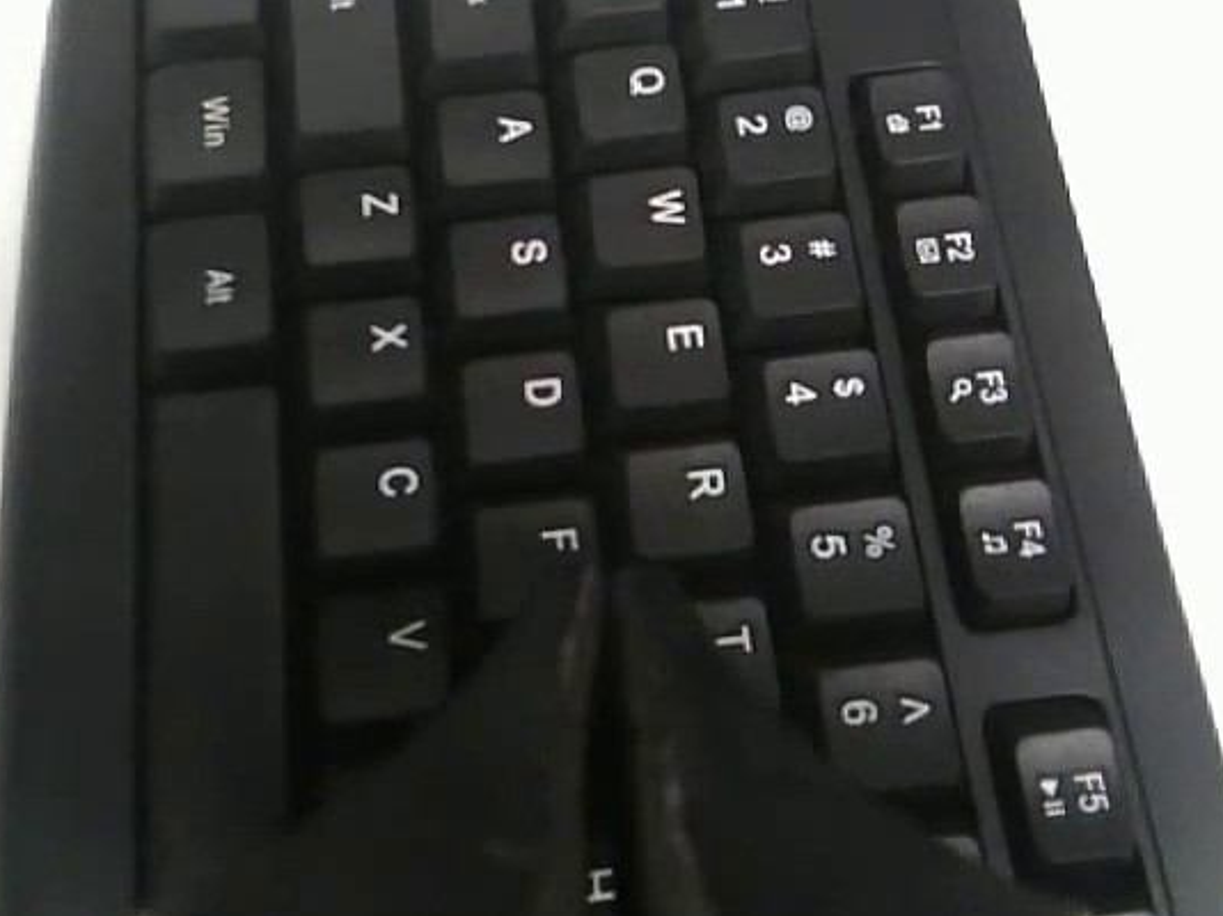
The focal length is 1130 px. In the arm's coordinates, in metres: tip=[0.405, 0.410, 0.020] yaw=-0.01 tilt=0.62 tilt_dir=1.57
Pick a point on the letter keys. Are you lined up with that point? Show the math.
Letter keys: at (527, 392)
Going straight down, the gripper lands at: (603, 705)
Gap right in the image ~ -0.009 m
Gap up in the image ~ 0.038 m
Image right, in the arm's axes = (cos(yaw), sin(yaw)) = (cos(-0.01), sin(-0.01)) = (1.000, -0.010)
Image up, in the arm's axes = (-sin(yaw), cos(yaw)) = (0.010, 1.000)
Move = gap right * image right + gap up * image up = -0.009 * (1.000, -0.010) + 0.038 * (0.010, 1.000) = (-0.009, 0.038) m
Goal = tip + move = (0.405, 0.410) + (-0.009, 0.038) = (0.396, 0.448) m
Length of the move = sqrt((-0.009)**2 + 0.038**2) = 0.039 m
Lined up (within 0.02 m)? 0.039 >= 0.02, so no
